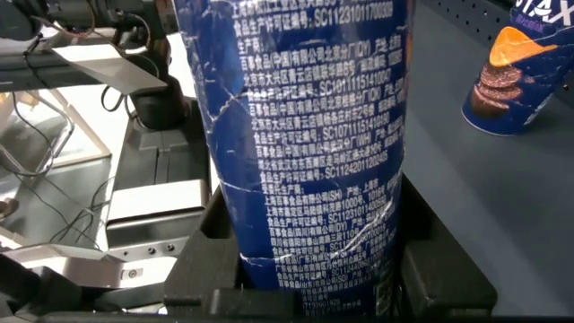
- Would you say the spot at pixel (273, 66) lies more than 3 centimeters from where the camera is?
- yep
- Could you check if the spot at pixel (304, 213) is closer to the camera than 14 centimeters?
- yep
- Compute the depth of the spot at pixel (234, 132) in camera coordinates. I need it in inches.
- 2.4 inches from the camera.
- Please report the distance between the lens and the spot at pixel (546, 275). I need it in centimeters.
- The camera is 21.1 centimeters from the spot at pixel (546, 275).
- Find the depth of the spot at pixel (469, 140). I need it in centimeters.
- That's 29.6 centimeters.
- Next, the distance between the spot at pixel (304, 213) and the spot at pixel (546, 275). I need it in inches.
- It comes to 9.6 inches.
